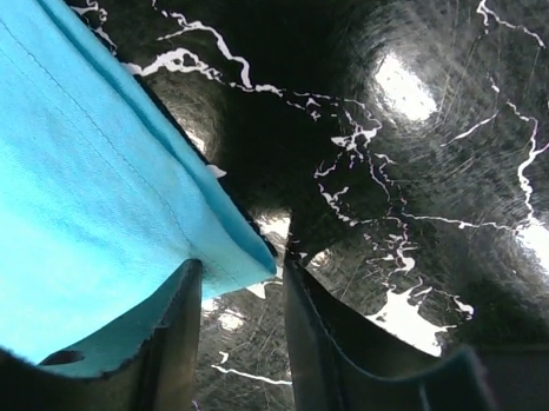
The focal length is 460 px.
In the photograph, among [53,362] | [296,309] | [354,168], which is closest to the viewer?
[53,362]

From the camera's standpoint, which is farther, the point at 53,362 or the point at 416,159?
the point at 416,159

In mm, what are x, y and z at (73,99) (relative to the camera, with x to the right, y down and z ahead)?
(-55, -29, 124)

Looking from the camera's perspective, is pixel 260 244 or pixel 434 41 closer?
pixel 434 41

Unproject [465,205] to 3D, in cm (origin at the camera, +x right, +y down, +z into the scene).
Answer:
(5.5, 0.0, 13.7)

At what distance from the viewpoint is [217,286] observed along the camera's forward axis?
0.512 ft

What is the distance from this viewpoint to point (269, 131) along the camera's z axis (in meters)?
0.13

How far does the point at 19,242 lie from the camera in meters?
0.15

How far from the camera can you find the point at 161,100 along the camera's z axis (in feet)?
0.41

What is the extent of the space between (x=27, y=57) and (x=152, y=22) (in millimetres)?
35

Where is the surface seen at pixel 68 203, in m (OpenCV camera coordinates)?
(-0.065, -0.001, 0.141)

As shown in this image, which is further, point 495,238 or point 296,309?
point 495,238

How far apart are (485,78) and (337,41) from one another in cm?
3.8

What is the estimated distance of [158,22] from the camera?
0.12 meters

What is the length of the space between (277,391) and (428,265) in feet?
0.27

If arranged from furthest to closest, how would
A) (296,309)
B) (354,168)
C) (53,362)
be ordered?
(354,168) → (296,309) → (53,362)

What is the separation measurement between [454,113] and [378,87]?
0.069ft

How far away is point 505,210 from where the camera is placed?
13.7 centimetres

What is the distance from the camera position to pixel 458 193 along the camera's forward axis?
0.14m

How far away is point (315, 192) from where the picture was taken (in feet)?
0.45

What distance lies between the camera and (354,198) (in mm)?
137

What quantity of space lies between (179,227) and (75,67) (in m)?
0.06

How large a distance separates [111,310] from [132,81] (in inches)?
3.42
